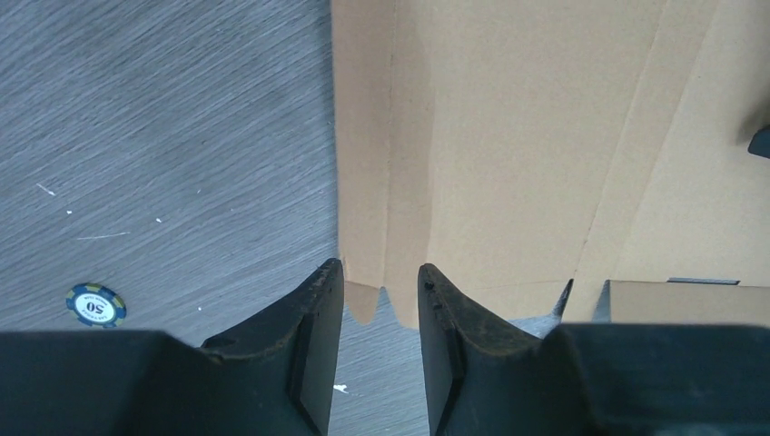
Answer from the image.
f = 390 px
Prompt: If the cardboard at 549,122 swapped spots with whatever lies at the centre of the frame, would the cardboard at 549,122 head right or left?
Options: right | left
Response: left

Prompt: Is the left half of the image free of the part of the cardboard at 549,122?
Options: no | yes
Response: yes

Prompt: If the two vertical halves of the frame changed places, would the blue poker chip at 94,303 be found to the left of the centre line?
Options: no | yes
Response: no

